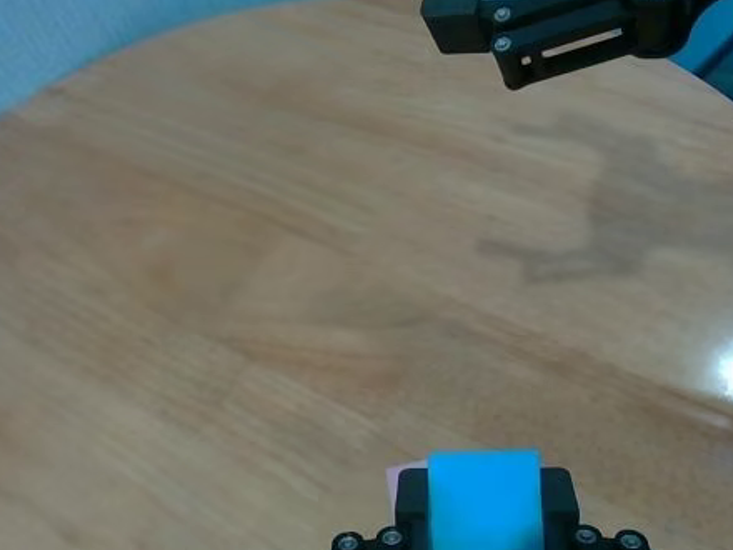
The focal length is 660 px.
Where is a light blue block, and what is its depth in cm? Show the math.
Pixel: (487, 520)
Opposite edges: (430, 515), (540, 511)
Size in the image = sqrt((540 - 430)^2 + (515 - 511)^2) = 110 px
Physical size: about 2.7 cm
Depth = focal length * physical size / size in the image = 660 * 2.7 / 110 = 16.2 cm
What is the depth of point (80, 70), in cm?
46.1
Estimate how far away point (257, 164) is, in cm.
39.9
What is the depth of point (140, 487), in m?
0.30
